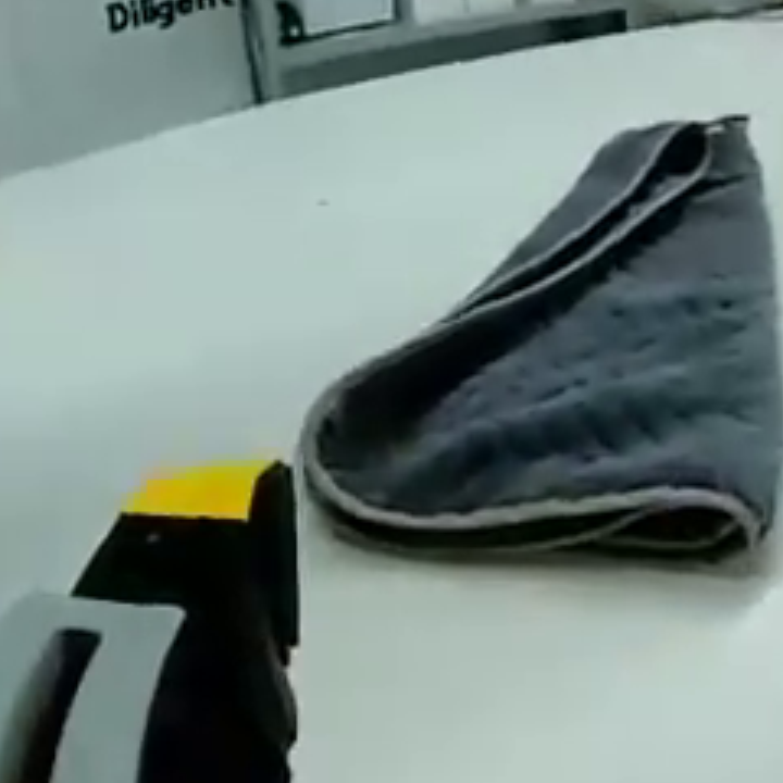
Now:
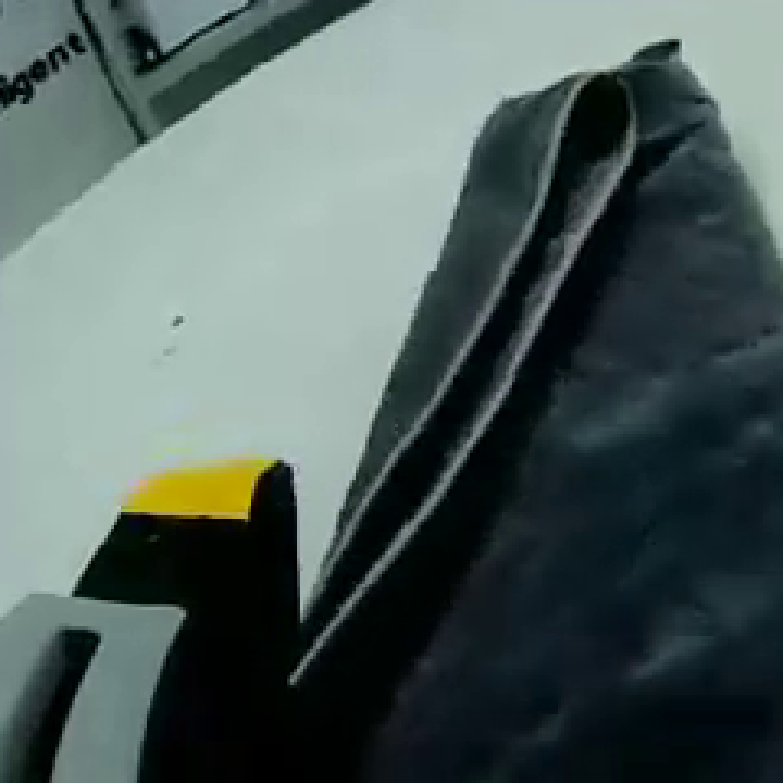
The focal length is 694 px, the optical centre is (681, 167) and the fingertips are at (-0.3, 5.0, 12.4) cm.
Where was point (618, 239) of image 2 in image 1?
[673, 219]
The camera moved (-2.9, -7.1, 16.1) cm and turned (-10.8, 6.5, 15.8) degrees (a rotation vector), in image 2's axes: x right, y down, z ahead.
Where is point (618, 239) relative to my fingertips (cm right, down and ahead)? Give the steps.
Match in image 1: (673, 219)
Lens distortion: small
With the camera's turn undone = (673, 219) rotated by (10.8, -6.5, -15.8) degrees = (591, 100)
Disparity in y = 100 - 239 = -139 px
Pixels from centre = 100 - 167 = -67 px
Depth = (focal length * move down - pixels from centre * move ahead) / disparity = (694 * (-7.1) - (-67) * 16.1) / (-139) = (-4927.4 - (-1078.7)) / (-139) = -3848.7 / (-139) = 27.7 cm
Right of the camera = (x - centre x) * depth / focal length = (618 - 681) * 27.7 / 694 = -2.5 cm
Down from the camera = (y - centre y) * depth / focal length = (239 - 167) * 27.7 / 694 = 2.9 cm
Offset = (right, down, depth) - fingertips = (-2.5, 2.9, 27.7) - (-0.3, 5.0, 12.4) = (-2.2, -2.1, 15.3) cm
Would closing now pinch that exact spot? no
